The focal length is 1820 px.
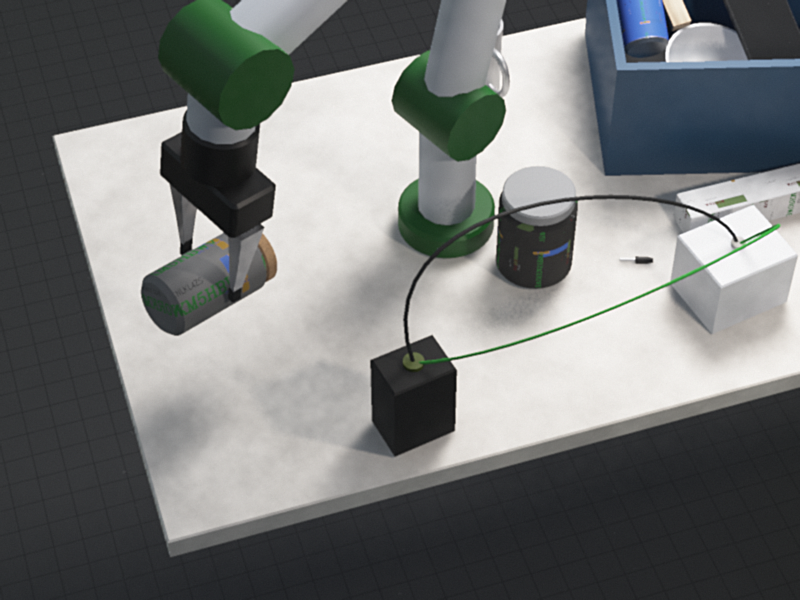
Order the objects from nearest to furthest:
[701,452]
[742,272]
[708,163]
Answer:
[742,272]
[708,163]
[701,452]

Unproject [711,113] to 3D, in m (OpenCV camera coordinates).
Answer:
(0.360, -0.216, 2.105)

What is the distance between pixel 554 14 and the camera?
3502 mm

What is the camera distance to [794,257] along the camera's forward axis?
198.6 centimetres

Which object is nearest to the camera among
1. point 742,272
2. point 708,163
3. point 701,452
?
point 742,272

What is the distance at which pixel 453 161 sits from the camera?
2004 millimetres

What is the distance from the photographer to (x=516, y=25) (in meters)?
3.482

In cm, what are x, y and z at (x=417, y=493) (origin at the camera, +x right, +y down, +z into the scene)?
(2.7, 29.6, 278.2)

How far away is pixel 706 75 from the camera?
2060 millimetres

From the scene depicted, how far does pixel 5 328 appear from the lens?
2.998 metres

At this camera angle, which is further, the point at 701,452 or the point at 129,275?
the point at 701,452

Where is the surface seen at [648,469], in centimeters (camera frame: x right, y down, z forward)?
(38.3, 26.1, 280.9)

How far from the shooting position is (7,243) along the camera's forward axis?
3.121 m

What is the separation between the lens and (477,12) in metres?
1.870

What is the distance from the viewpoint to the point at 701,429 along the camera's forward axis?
9.376 ft

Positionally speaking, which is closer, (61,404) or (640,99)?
(640,99)

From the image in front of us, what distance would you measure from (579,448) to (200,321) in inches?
43.94

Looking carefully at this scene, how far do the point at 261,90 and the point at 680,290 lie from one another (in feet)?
2.039

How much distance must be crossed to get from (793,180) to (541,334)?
1.576 feet

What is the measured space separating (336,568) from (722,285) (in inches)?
37.53

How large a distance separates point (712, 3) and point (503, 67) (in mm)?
310

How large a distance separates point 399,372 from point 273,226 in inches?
13.93

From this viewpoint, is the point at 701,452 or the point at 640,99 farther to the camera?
the point at 701,452
